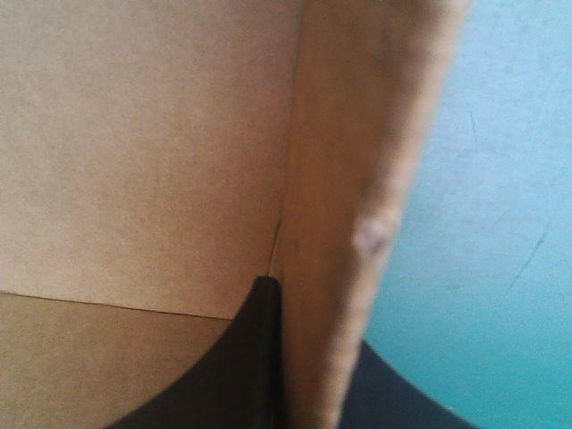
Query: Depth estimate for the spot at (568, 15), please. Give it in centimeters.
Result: 16.3 centimeters
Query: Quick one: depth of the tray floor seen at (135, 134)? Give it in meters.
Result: 0.172 meters
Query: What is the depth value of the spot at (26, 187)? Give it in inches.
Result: 6.9 inches
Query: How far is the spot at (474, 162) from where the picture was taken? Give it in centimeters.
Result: 17.4 centimeters
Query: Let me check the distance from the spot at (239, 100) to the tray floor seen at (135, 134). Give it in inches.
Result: 1.7 inches
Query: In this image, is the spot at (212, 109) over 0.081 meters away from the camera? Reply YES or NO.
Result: YES
